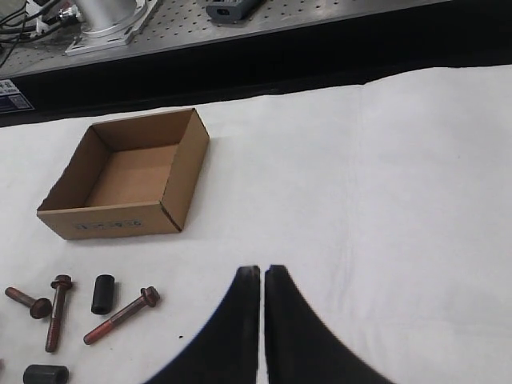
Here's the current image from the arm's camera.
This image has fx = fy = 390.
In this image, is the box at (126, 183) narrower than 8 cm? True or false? false
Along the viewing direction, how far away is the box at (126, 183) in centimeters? 49.7 cm
